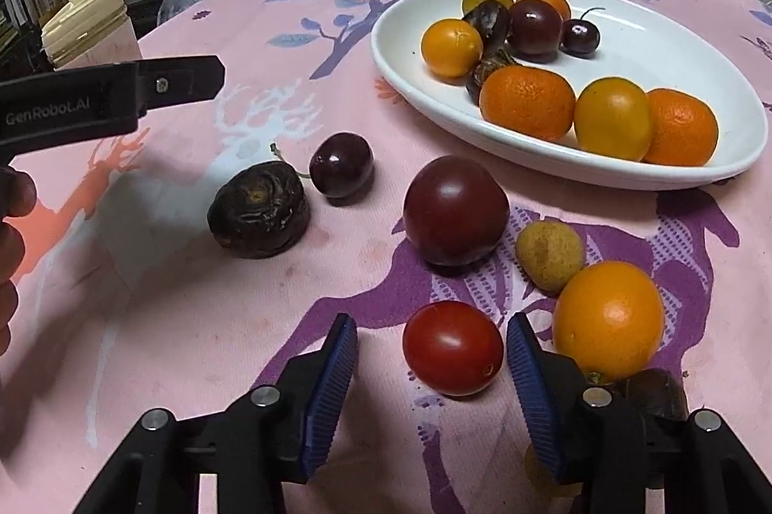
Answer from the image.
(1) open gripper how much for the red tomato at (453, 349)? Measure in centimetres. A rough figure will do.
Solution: 3 centimetres
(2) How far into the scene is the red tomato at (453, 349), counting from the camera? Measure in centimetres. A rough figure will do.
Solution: 11 centimetres
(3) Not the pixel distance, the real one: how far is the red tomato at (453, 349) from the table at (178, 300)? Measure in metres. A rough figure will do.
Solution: 0.12 metres
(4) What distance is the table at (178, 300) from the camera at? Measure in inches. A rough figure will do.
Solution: 6 inches
